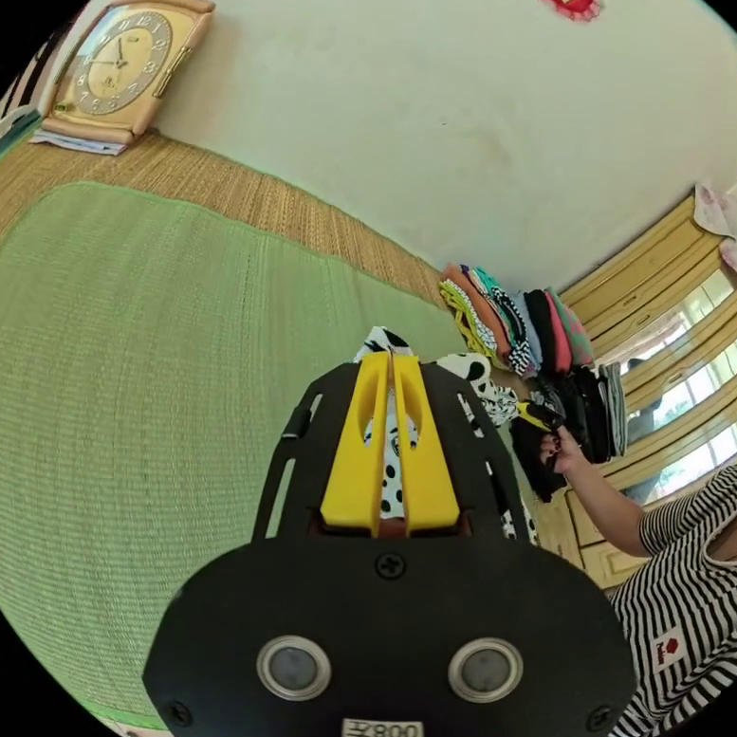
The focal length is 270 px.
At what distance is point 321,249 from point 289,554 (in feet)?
2.045

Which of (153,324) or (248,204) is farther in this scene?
(248,204)

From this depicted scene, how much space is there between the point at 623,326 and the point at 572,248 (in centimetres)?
53.6

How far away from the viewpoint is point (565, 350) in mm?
996

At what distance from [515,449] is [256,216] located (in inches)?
36.59

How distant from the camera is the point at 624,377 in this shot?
104.6 cm

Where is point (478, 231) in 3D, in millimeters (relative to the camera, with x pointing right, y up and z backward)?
(421, 533, -902)

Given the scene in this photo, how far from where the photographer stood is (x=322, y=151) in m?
0.569

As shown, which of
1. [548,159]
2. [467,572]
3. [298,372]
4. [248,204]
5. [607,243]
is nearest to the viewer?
[467,572]

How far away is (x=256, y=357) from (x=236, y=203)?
1.231 ft

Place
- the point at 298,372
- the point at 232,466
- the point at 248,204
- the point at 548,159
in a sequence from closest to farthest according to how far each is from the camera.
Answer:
1. the point at 232,466
2. the point at 298,372
3. the point at 248,204
4. the point at 548,159

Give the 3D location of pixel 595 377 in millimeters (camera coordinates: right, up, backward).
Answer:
(981, -40, -897)

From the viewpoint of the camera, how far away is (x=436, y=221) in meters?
0.840

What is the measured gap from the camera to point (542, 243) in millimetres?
995

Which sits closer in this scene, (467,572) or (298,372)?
(467,572)

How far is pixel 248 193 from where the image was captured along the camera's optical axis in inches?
19.95

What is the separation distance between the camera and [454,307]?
0.914m

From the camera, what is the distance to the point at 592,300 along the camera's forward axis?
119.9 centimetres

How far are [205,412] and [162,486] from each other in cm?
9.9

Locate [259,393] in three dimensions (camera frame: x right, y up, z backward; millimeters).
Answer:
(-145, -32, -338)

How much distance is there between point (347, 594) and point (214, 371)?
1.092 ft

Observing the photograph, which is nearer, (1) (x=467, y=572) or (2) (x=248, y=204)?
(1) (x=467, y=572)

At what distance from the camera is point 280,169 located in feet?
1.927
